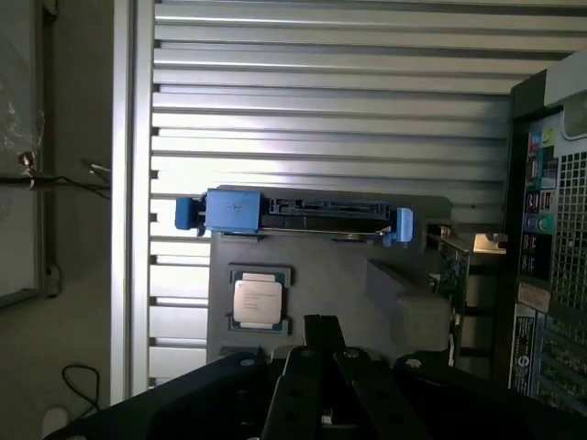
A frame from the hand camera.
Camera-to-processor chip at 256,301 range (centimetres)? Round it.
32
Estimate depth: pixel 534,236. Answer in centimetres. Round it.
30
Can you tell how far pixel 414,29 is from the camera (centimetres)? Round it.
33
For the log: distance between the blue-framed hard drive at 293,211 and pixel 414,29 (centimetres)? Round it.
25
